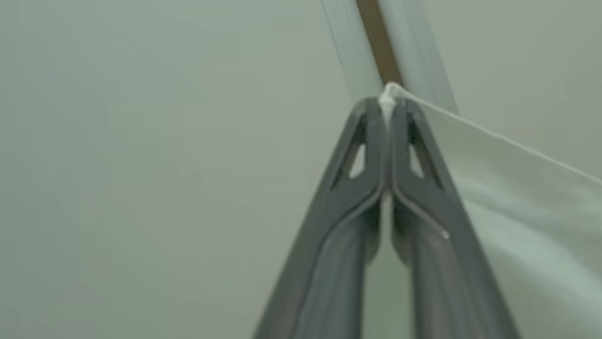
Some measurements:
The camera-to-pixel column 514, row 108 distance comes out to 42.2 centimeters.
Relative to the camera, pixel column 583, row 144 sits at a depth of 42.7 centimeters.
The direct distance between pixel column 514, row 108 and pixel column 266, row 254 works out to 24.4 centimeters.
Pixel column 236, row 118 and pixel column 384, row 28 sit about 15.0 centimeters from each other.
